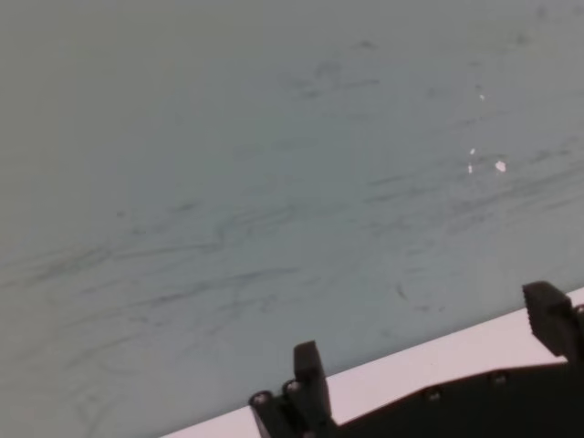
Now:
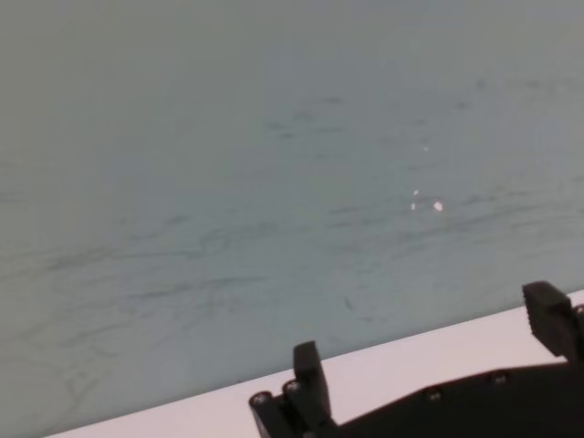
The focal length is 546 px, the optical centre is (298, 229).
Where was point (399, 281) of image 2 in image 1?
[458, 261]
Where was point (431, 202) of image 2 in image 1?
[492, 161]
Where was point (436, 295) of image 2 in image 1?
[504, 274]
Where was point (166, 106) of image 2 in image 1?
[161, 68]
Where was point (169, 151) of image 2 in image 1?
[169, 124]
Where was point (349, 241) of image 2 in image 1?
[395, 217]
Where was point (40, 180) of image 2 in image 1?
[17, 171]
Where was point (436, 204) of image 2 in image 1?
[498, 164]
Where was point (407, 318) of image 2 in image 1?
[470, 303]
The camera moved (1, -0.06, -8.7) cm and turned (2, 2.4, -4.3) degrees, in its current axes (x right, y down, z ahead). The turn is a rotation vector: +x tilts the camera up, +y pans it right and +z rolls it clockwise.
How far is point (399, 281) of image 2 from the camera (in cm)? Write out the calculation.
Same point in image 1: (458, 261)
Lens distortion: small
Without the rotation = (458, 261) rotated by (-2, -2.4, 4.3) degrees = (430, 291)
Disparity in x = 430 - 399 = 31 px
Pixels from centre = 430 - 298 = 132 px
Depth = (focal length * move right - pixels from centre * move ahead) / disparity = (546 * 1 - 132 * (-8.7)) / 31 = (546 - (-1148.4)) / 31 = 1694.4 / 31 = 54.7 cm
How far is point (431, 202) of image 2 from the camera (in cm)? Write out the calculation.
Same point in image 1: (492, 161)
Lens distortion: small
Without the rotation = (492, 161) rotated by (-2, -2.4, 4.3) degrees = (470, 195)
Disparity in x = 470 - 431 = 39 px
Pixels from centre = 470 - 298 = 172 px
Depth = (focal length * move right - pixels from centre * move ahead) / disparity = (546 * 1 - 172 * (-8.7)) / 39 = (546 - (-1496.4)) / 39 = 2042.4 / 39 = 52.4 cm
